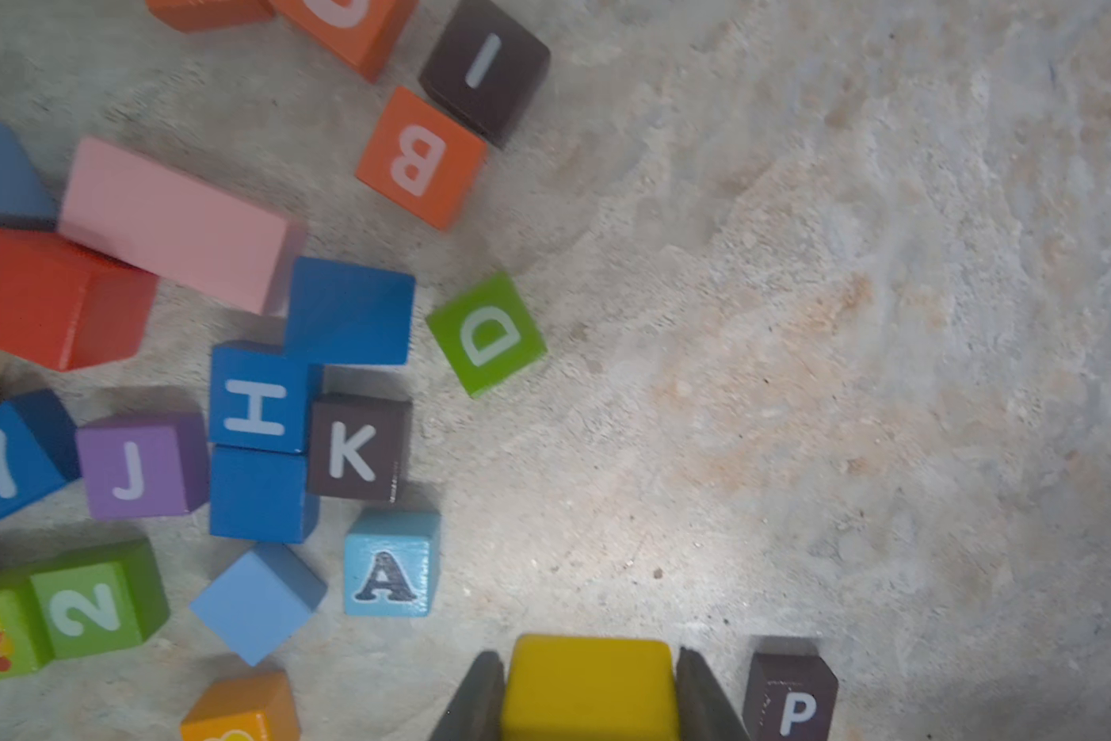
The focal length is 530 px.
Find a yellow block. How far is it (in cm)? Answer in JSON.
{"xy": [587, 715], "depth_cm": 7.8}
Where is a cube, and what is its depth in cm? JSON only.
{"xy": [254, 606], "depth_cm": 17.8}
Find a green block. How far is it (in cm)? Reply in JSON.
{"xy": [486, 335], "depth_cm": 16.9}
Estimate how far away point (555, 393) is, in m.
0.190
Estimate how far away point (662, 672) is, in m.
0.085
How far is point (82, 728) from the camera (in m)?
0.195
